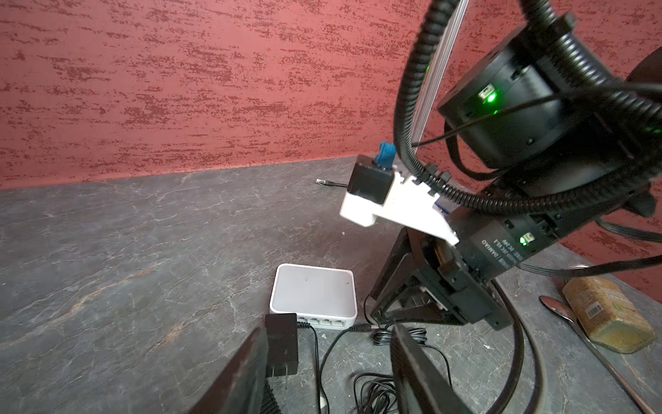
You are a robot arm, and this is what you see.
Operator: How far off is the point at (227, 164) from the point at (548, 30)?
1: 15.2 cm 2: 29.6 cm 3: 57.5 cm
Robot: 3
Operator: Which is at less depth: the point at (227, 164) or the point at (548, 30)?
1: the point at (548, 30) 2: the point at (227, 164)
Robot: 1
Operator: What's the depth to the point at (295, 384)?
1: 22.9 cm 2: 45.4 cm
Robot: 1
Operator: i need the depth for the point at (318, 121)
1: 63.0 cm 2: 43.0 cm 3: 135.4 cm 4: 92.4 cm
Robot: 1
